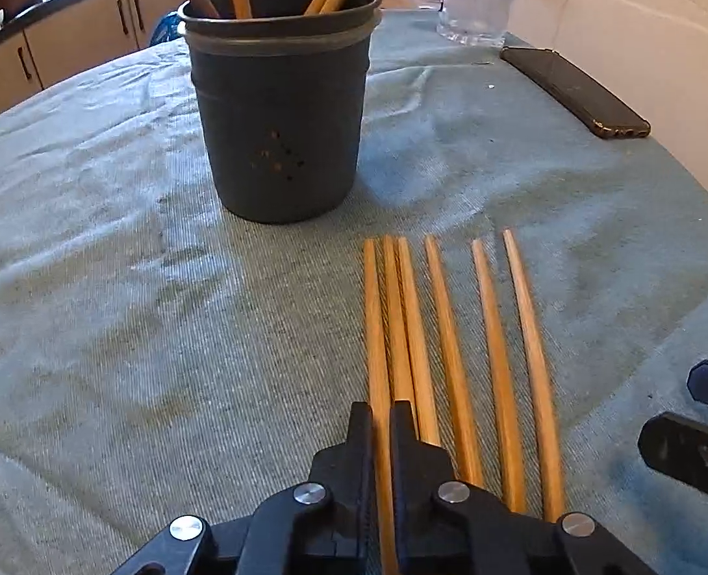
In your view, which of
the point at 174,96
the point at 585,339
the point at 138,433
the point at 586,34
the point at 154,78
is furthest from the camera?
the point at 586,34

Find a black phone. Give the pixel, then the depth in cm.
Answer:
[572,93], 29.1 cm

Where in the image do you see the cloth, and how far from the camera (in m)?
(59, 300), 0.159 m

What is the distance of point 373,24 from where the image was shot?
130mm

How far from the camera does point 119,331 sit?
0.150m

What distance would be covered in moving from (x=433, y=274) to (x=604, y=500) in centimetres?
11.7

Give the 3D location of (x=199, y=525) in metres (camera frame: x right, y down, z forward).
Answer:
(-0.032, 0.047, 0.066)

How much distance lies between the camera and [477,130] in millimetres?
246

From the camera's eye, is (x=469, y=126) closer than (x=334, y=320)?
No

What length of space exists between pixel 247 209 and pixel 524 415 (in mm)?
149

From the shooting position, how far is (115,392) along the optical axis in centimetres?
13.4

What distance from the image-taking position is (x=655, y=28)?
30.6 cm

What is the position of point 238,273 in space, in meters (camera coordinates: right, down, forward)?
(-0.051, -0.006, 0.170)

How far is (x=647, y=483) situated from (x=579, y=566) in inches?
4.01

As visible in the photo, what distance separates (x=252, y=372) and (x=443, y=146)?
174 mm

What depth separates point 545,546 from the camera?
0.199 feet

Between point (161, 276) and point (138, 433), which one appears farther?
point (161, 276)

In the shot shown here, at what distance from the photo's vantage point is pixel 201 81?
0.134 metres

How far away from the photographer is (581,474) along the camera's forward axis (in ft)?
0.387

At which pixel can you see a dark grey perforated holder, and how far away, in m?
(280, 117), 0.141 m
